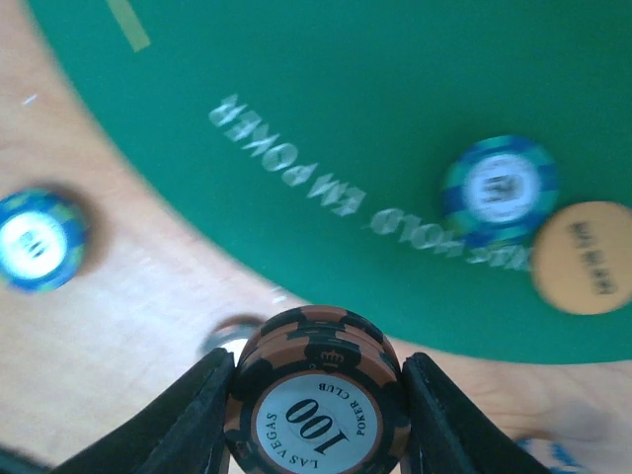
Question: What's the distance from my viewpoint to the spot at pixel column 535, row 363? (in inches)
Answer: 6.8

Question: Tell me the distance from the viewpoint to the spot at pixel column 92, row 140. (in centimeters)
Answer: 16.4

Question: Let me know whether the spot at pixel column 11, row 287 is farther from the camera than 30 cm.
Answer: Nope

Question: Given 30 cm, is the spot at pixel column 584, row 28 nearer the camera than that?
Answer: Yep

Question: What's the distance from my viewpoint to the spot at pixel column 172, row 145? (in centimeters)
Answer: 16.3

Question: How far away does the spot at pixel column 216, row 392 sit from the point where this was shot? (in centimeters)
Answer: 6.8

